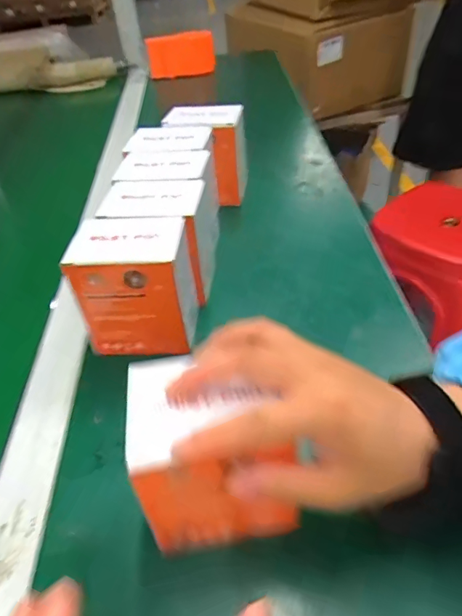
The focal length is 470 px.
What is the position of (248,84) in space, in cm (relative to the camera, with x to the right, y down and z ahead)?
(4.1, -51.7, 108.7)

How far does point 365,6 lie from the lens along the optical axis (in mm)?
1155

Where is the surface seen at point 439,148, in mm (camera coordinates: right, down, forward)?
(554, -424, 1250)

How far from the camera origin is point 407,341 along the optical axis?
40.4cm

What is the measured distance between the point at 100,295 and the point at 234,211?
0.275 meters

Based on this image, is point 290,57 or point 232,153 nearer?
point 232,153

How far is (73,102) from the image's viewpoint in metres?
1.094

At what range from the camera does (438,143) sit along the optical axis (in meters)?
1.225

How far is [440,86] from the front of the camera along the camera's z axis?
1037 mm

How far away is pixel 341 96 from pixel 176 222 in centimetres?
125.6

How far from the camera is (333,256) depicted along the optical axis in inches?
20.08

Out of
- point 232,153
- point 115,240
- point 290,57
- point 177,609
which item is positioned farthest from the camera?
point 290,57

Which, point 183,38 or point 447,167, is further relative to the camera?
point 447,167

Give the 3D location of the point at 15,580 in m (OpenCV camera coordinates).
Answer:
(-0.130, 0.164, 0.283)

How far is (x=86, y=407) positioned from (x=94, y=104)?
0.929m

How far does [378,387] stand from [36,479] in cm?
24.9

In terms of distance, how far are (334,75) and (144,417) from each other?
4.370ft

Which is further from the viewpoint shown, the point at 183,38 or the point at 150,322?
the point at 183,38

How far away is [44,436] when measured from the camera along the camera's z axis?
363mm

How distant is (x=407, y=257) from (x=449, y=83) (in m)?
0.415

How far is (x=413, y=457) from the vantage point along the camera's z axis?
230 millimetres

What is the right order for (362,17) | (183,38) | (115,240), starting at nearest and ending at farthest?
(115,240)
(183,38)
(362,17)

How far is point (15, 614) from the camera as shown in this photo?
176 mm
